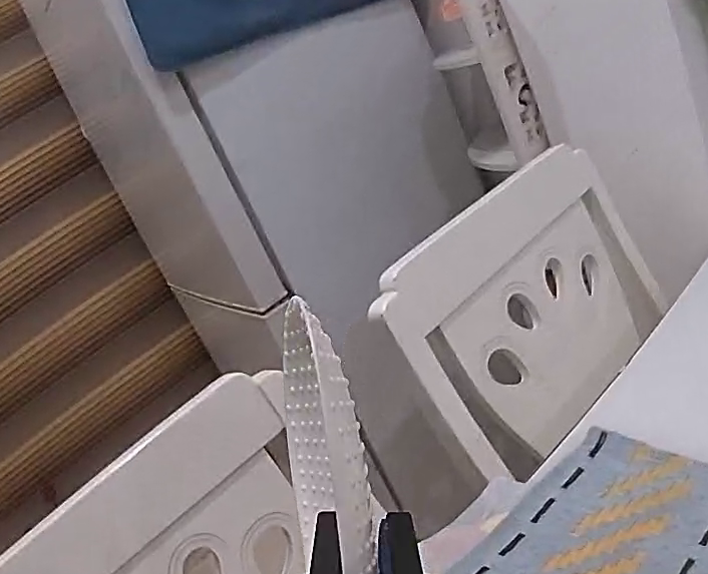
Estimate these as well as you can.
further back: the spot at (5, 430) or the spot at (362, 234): the spot at (5, 430)
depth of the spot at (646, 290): 0.695 m
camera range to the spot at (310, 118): 0.973 m
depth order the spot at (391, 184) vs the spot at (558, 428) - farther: the spot at (391, 184)
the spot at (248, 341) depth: 1.129 m
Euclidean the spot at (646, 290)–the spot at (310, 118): 0.576 m
